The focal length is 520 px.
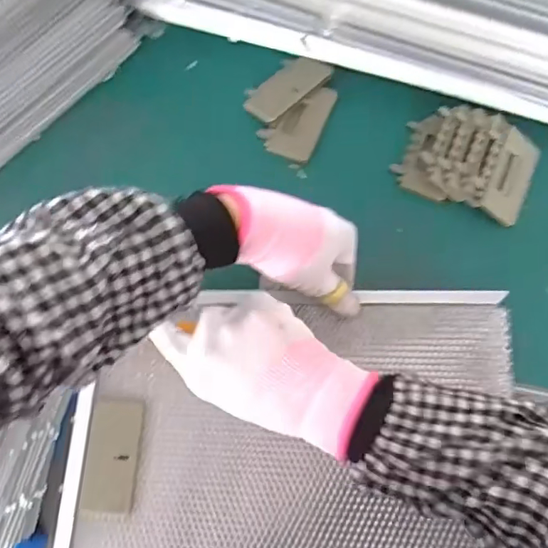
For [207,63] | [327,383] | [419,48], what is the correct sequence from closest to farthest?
[327,383] → [419,48] → [207,63]

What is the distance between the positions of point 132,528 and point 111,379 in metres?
0.116

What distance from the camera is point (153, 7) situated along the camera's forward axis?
1.737ft

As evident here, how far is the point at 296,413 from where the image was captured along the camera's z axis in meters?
0.346

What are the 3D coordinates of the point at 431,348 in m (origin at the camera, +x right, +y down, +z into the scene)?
(0.128, 0.060, 0.422)

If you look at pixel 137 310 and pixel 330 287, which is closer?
pixel 137 310

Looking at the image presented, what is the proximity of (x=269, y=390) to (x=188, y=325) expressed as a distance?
90mm

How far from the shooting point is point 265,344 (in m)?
0.349

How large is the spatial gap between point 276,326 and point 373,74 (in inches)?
11.72

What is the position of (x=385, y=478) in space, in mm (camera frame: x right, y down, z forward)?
(69, 127, 323)

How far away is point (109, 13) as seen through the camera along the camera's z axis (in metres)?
0.501

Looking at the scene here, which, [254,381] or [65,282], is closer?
[65,282]

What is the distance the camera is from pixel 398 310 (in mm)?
430

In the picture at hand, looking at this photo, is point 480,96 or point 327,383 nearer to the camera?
point 327,383

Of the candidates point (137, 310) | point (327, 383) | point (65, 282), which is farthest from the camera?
point (327, 383)

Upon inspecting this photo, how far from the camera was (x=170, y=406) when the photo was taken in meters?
0.427

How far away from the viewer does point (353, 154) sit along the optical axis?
1.719ft

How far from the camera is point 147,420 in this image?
1.387 ft

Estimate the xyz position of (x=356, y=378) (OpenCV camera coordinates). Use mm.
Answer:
(54, 69, 343)

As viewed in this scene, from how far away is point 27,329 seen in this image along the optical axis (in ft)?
0.794

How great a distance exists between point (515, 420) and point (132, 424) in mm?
285

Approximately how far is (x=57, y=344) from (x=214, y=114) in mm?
353

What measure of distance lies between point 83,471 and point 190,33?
442 mm
